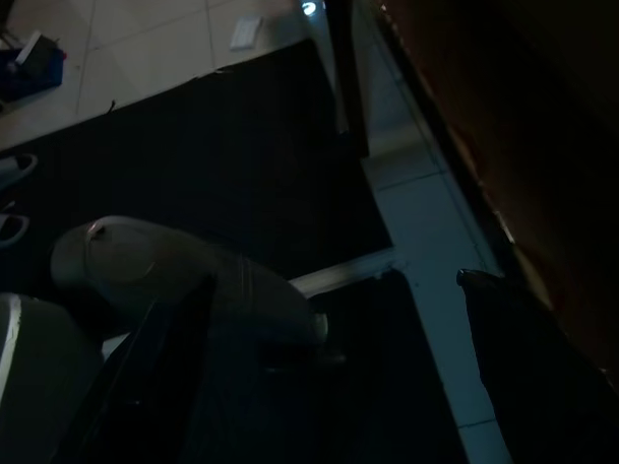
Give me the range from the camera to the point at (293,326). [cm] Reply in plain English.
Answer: It's about 54.7 cm away.
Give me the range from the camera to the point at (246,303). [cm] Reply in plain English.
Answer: It's about 44.4 cm away.
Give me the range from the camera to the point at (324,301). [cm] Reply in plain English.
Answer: It's about 97.3 cm away.
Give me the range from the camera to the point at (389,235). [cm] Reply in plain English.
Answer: It's about 101.2 cm away.
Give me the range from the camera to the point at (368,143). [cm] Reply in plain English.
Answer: It's about 115.4 cm away.
